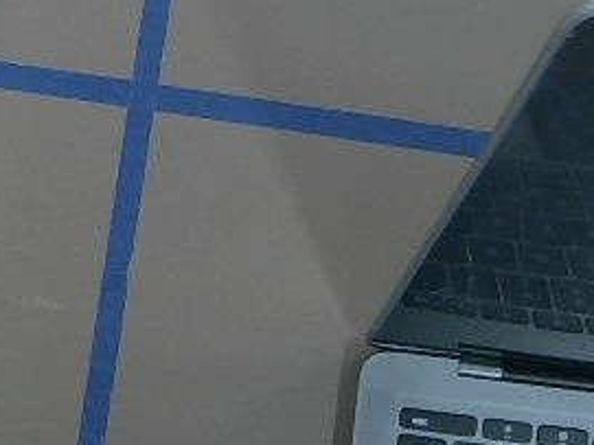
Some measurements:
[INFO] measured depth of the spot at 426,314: 13.5 in
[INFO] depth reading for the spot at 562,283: 12.2 in
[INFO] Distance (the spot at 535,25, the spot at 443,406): 5.5 in
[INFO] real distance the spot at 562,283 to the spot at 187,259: 5.2 in
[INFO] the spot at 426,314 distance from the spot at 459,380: 1.8 in
